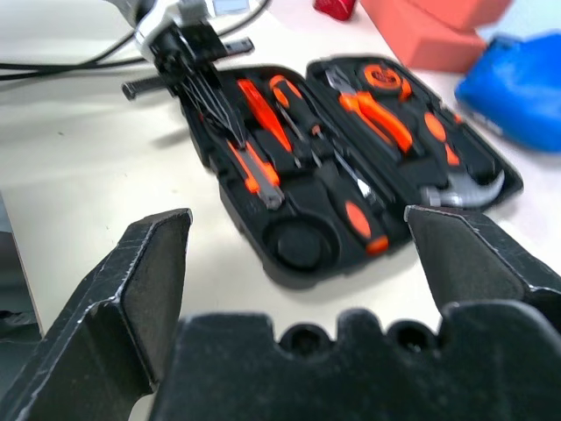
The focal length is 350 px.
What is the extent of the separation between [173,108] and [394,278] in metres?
0.25

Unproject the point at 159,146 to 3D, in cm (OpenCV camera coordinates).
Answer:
(-10.1, -5.3, 30.1)

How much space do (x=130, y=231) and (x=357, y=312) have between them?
0.05m

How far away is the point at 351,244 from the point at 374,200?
58 mm

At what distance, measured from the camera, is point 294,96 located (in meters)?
0.35

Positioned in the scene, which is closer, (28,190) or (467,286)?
(467,286)

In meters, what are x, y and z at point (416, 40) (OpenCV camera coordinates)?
(0.186, -0.222, 0.461)

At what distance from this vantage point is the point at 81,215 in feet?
0.80

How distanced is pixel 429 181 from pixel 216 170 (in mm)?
188

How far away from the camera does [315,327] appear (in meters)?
0.06

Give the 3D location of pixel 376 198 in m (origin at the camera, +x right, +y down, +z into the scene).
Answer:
(0.083, -0.008, 0.292)

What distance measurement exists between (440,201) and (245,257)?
176mm

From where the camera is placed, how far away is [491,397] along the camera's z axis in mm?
47

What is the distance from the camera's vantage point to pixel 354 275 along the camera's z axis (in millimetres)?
259

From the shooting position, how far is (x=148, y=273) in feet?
0.23

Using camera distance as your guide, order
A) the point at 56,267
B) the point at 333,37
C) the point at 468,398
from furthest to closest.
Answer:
the point at 333,37, the point at 56,267, the point at 468,398

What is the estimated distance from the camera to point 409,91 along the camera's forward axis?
391 mm

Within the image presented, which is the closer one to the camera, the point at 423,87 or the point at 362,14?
the point at 423,87

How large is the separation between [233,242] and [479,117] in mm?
333

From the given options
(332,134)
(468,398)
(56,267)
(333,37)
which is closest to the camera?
(468,398)

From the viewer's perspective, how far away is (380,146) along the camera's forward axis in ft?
1.05

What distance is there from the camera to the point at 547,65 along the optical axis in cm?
35.6

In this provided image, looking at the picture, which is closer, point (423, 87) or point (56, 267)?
point (56, 267)
